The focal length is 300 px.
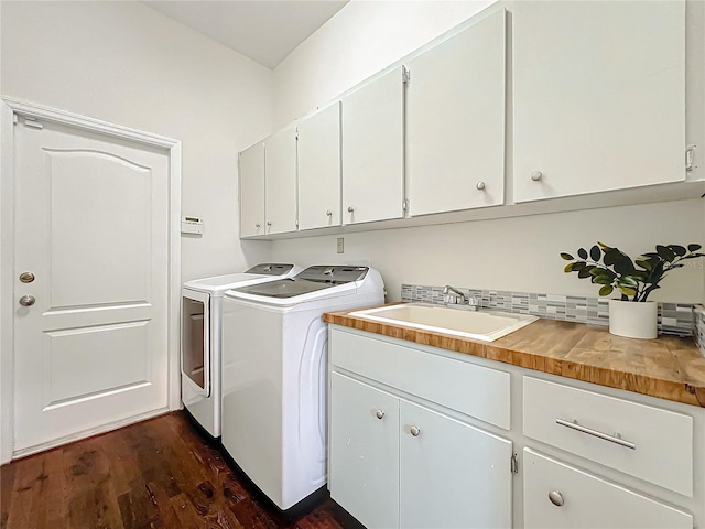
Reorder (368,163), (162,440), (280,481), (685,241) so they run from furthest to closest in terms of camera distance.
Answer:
(162,440) > (368,163) > (280,481) > (685,241)

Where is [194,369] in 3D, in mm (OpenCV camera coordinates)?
(-1071, 713, 2037)

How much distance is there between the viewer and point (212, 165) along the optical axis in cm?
252

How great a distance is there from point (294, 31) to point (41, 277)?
2.49m

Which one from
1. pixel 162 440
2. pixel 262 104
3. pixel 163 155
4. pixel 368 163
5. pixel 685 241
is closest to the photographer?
pixel 685 241

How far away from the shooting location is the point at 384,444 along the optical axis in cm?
114

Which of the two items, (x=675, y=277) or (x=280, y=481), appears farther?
(x=280, y=481)

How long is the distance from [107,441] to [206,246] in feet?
4.77

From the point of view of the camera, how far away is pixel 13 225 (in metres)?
1.73

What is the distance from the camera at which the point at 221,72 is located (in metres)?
2.56

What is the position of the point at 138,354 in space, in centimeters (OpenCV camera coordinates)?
(-156, 65, 218)

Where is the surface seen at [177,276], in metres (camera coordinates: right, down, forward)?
(-1.34, 0.09, 2.31)

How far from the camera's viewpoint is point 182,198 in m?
2.36

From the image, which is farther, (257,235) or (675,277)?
(257,235)

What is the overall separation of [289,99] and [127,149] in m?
1.36

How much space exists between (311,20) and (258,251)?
1923 millimetres

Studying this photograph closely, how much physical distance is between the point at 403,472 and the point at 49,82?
283 cm

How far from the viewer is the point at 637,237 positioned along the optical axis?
3.59 feet

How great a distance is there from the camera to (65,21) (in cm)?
186

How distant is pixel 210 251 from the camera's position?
2527 mm

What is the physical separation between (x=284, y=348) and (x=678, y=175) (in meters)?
1.40

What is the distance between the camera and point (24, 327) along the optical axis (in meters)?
1.78

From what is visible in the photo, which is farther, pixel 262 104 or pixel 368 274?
pixel 262 104
